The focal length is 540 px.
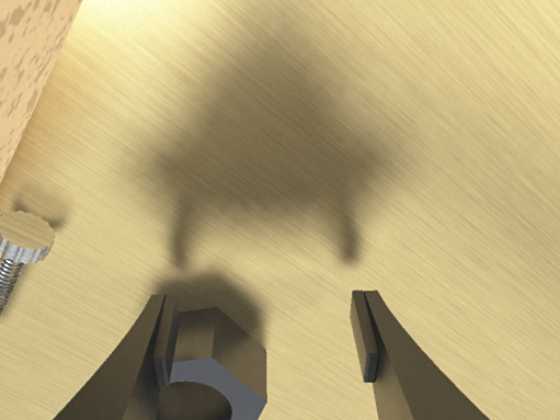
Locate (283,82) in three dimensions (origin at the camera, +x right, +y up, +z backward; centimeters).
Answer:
(0.1, 2.4, -10.3)

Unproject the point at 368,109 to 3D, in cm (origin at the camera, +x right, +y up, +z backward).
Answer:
(1.7, 1.9, -10.6)

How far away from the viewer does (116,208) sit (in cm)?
11.6

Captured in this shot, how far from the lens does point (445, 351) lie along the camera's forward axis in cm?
13.9

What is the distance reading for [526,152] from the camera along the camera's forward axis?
0.11 meters

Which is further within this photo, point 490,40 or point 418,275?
point 418,275

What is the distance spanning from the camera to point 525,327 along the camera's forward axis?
13.6 cm

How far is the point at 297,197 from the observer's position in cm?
11.6

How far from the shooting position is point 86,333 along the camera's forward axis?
5.23 inches

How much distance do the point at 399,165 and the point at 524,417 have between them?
0.09 m

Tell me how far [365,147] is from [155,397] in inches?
2.51

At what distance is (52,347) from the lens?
13.5 cm

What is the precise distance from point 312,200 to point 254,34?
0.04 metres

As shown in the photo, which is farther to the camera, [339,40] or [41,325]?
[41,325]

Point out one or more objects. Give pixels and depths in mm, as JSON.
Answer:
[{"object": "nut", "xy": [202, 407], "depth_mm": 137}, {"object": "bolt", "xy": [15, 246], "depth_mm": 106}]

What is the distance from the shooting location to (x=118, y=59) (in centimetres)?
10.0

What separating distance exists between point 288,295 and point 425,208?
0.04 m
